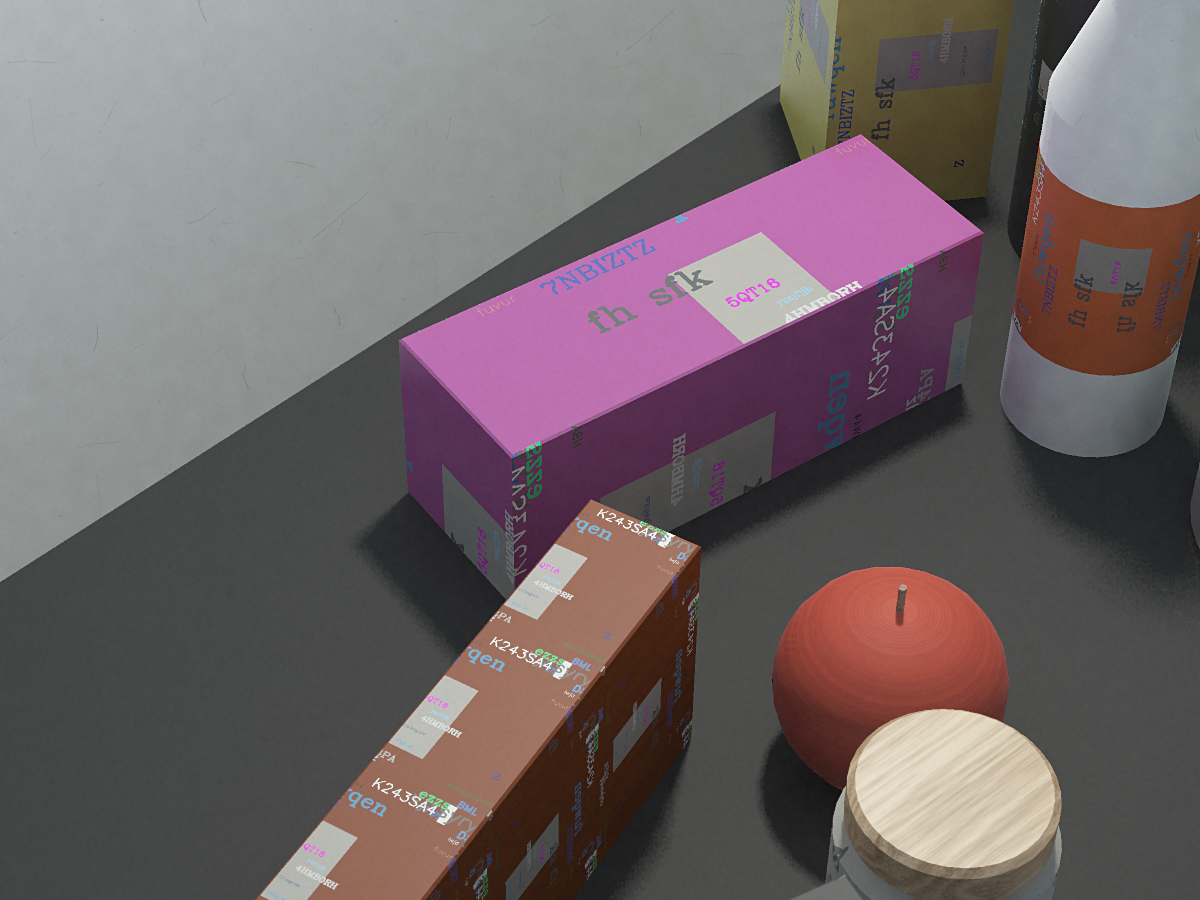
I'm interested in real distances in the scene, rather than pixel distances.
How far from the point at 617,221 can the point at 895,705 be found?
31.1 cm

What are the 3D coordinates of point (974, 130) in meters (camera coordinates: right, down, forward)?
(0.146, -0.125, 1.013)

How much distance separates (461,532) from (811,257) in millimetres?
154

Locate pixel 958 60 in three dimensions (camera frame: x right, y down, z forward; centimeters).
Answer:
(13.6, -14.8, 98.8)

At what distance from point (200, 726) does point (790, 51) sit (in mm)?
386

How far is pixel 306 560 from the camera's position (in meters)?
0.89

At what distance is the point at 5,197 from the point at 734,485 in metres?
0.54

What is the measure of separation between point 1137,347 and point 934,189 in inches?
6.24

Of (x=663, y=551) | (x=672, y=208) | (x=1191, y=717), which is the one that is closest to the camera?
(x=663, y=551)

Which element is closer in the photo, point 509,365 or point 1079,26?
point 509,365

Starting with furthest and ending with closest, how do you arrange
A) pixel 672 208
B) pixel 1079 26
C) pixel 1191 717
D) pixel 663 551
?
pixel 672 208
pixel 1079 26
pixel 1191 717
pixel 663 551

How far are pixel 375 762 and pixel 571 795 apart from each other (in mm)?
69

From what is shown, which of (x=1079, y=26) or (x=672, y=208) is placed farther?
(x=672, y=208)

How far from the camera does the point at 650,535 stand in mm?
778

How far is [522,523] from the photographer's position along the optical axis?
851 millimetres

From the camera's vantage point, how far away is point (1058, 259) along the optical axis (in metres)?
0.88

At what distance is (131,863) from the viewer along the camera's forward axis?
0.80 m

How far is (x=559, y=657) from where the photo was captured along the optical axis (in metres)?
0.74

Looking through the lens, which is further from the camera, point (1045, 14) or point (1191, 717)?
point (1045, 14)

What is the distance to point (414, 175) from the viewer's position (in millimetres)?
1543

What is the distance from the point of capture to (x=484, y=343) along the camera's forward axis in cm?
86.5

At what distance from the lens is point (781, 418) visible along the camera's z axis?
0.90m

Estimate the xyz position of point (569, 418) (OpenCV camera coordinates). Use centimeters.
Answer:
(-1.0, -1.0, 84.0)
